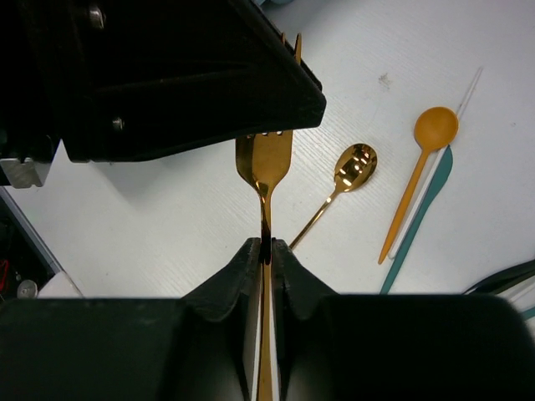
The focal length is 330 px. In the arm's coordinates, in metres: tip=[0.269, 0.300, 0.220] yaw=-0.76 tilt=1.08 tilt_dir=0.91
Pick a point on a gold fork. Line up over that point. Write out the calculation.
Gold fork: at (262, 154)
Spot straight below the gripper: (264, 245)
Error right in the image ~ 0.003 m
Error up in the image ~ 0.036 m
Image right, in the arm's axes = (cos(yaw), sin(yaw)) = (cos(-0.76), sin(-0.76)) = (0.725, -0.689)
Image up, in the arm's axes = (-sin(yaw), cos(yaw)) = (0.689, 0.725)
Move = error right * image right + error up * image up = 0.003 * (0.725, -0.689) + 0.036 * (0.689, 0.725) = (0.027, 0.024) m
Goal = tip + move = (0.269, 0.300) + (0.027, 0.024) = (0.296, 0.324) m
Distance to move = sqrt(0.027**2 + 0.024**2) = 0.036 m
Lined up before moving (within 0.02 m)? 0.036 >= 0.02, so no
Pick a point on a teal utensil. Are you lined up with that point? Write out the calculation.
Teal utensil: at (443, 171)
Spot straight below the gripper: (264, 245)
Error right in the image ~ 0.148 m
Error up in the image ~ 0.091 m
Image right, in the arm's axes = (cos(yaw), sin(yaw)) = (cos(-0.76), sin(-0.76)) = (0.725, -0.689)
Image up, in the arm's axes = (-sin(yaw), cos(yaw)) = (0.689, 0.725)
Move = error right * image right + error up * image up = 0.148 * (0.725, -0.689) + 0.091 * (0.689, 0.725) = (0.170, -0.036) m
Goal = tip + move = (0.269, 0.300) + (0.170, -0.036) = (0.439, 0.264) m
Distance to move = sqrt(0.170**2 + (-0.036)**2) = 0.174 m
Lined up (within 0.02 m)? 0.174 >= 0.02, so no
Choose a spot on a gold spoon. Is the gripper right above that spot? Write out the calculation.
Gold spoon: at (357, 162)
Spot straight below the gripper: (264, 245)
Error right in the image ~ 0.059 m
Error up in the image ~ 0.099 m
Image right, in the arm's axes = (cos(yaw), sin(yaw)) = (cos(-0.76), sin(-0.76)) = (0.725, -0.689)
Image up, in the arm's axes = (-sin(yaw), cos(yaw)) = (0.689, 0.725)
Move = error right * image right + error up * image up = 0.059 * (0.725, -0.689) + 0.099 * (0.689, 0.725) = (0.111, 0.031) m
Goal = tip + move = (0.269, 0.300) + (0.111, 0.031) = (0.380, 0.331) m
Distance to move = sqrt(0.111**2 + 0.031**2) = 0.115 m
Lined up (within 0.02 m)? 0.115 >= 0.02, so no
